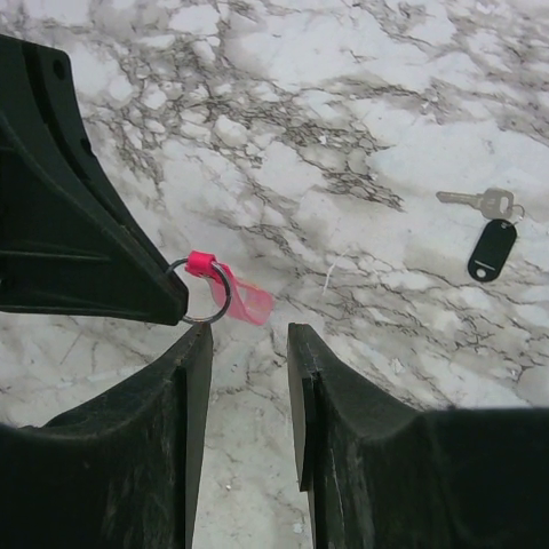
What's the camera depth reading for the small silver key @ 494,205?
About 324 mm.
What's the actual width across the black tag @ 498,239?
The black tag @ 498,239: about 22 mm.
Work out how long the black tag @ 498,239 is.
It's about 48 mm long.
